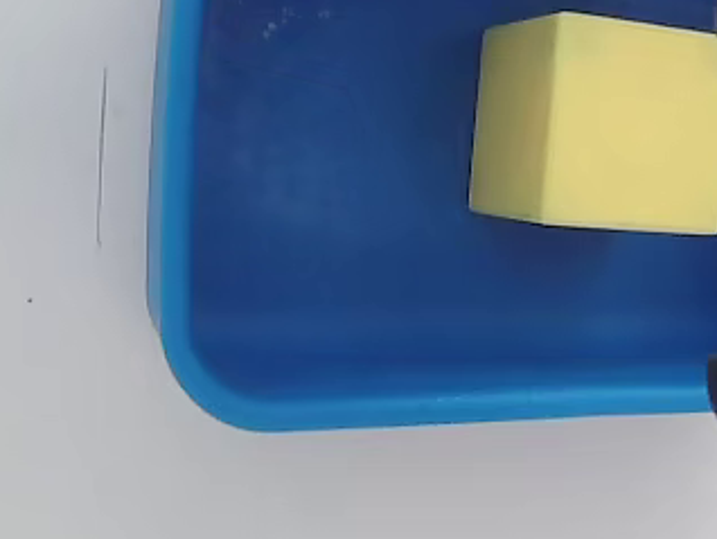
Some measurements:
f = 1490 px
Locate a small matte yellow cube with one point. Answer: (598,125)
Please estimate how far the spot at (551,431) lies from the spot at (461,199). Answer: 2.0 inches
